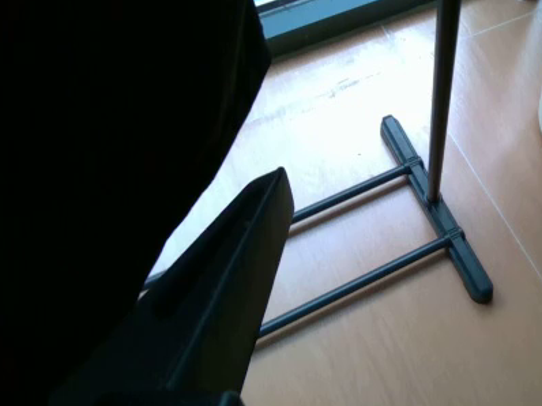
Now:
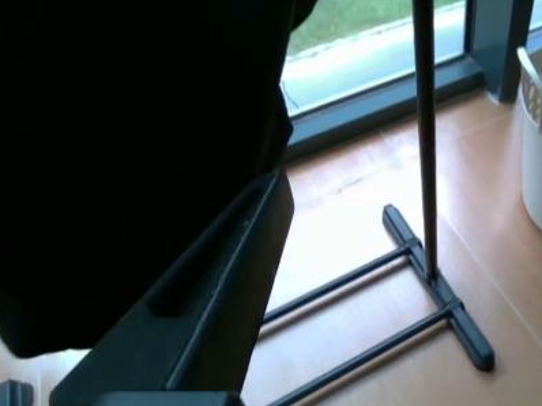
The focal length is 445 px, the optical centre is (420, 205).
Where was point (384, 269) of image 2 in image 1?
[381, 188]
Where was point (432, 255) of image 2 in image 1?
[436, 179]
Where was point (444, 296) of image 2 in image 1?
[444, 223]
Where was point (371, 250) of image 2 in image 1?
[367, 165]
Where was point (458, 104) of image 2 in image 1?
out of view
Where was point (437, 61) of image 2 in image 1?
out of view
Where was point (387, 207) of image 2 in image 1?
[386, 118]
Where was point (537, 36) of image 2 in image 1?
out of view
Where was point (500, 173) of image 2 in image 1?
[515, 85]
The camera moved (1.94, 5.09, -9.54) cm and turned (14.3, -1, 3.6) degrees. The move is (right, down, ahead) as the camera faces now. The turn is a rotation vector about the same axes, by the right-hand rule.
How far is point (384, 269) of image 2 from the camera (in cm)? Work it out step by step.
Match in image 1: (381, 188)
Lens distortion: small
Without the rotation = (381, 188) rotated by (-14.3, 1, -3.6) degrees = (391, 303)
Parallax in y = 303 - 269 = 34 px
Pixels from centre = 303 - 205 = 98 px
Depth = (focal length * move down - pixels from centre * move ahead) / parallax = (445 * 5.09 - 98 * (-9.54)) / 34 = (2265.05 - (-934.92)) / 34 = 3199.97 / 34 = 94.1 cm
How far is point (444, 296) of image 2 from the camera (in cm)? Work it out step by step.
Match in image 1: (444, 223)
Lens distortion: small
Without the rotation = (444, 223) rotated by (-14.3, 1, -3.6) degrees = (458, 336)
Parallax in y = 336 - 296 = 40 px
Pixels from centre = 336 - 205 = 131 px
Depth = (focal length * move down - pixels from centre * move ahead) / parallax = (445 * 5.09 - 131 * (-9.54)) / 40 = (2265.05 - (-1249.74)) / 40 = 3514.79 / 40 = 87.9 cm
